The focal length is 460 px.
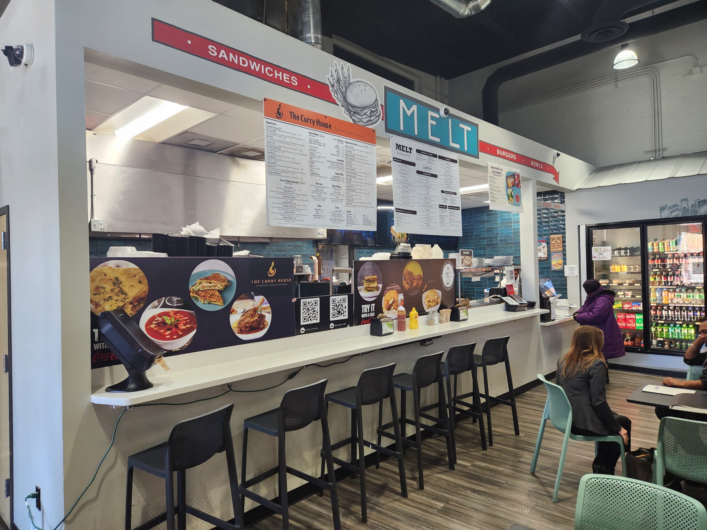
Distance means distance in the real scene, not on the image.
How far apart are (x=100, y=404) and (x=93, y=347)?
0.28 m

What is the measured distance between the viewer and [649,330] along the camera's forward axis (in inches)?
248

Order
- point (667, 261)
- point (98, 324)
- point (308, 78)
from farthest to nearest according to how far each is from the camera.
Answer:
point (667, 261), point (308, 78), point (98, 324)

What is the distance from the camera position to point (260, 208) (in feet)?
18.0

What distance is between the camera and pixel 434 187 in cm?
414

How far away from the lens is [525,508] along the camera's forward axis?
2938 mm

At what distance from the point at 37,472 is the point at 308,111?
2.61 m

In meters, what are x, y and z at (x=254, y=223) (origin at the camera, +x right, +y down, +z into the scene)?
(-1.17, -0.49, 5.42)

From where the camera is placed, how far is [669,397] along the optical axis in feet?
9.45

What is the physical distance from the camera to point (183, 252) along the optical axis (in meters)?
2.75

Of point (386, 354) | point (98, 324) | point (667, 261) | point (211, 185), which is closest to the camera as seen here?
point (98, 324)

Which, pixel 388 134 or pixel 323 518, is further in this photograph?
pixel 388 134

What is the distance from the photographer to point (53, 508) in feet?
7.03

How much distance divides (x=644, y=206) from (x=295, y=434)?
5.73 m

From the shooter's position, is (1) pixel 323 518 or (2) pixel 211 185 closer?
(1) pixel 323 518

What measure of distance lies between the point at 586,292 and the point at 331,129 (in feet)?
13.0

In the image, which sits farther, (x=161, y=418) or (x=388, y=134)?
(x=388, y=134)

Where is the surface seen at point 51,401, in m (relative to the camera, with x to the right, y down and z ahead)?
(-1.42, 0.64, 2.15)

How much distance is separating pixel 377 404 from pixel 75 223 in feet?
8.46

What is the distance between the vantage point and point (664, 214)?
607cm

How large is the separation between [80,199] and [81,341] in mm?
671

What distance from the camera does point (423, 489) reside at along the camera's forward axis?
3176 mm

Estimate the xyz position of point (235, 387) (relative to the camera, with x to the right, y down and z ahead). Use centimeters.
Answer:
(-71, 73, 273)
